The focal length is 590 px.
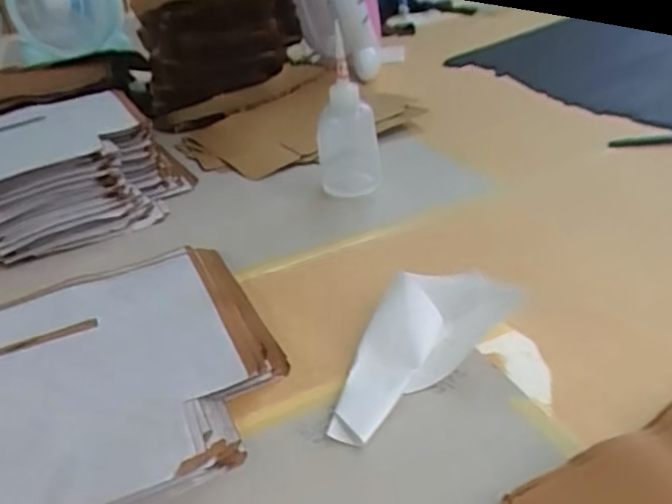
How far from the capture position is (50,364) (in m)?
0.419

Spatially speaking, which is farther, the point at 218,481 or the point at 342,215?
the point at 342,215

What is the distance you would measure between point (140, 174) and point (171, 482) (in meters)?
0.398

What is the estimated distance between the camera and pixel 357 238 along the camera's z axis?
1.819 feet

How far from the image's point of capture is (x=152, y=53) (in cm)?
86.7

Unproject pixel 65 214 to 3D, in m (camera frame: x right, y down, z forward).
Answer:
(-0.268, -0.037, 0.583)

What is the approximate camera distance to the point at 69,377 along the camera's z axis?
1.348ft

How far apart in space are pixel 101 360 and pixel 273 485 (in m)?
0.167

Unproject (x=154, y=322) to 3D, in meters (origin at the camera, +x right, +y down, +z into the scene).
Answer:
(-0.140, 0.055, 0.456)

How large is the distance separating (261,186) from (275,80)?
0.245 metres

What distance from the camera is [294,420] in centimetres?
38.3

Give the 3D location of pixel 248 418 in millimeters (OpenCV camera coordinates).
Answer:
(-58, 110, 388)

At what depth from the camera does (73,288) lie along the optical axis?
0.498m

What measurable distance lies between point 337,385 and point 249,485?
8.9 cm

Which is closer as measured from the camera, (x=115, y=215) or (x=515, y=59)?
(x=115, y=215)

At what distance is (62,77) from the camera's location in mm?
837

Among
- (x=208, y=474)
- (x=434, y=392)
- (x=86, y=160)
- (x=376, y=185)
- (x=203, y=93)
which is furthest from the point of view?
(x=203, y=93)

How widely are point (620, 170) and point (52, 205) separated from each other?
1.949ft

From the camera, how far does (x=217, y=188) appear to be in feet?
2.272

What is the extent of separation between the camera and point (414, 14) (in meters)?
1.191

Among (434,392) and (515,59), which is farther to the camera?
(515,59)

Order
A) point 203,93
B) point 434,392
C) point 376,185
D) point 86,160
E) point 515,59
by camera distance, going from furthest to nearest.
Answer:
point 515,59, point 203,93, point 376,185, point 86,160, point 434,392

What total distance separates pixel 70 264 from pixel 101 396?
0.242 meters
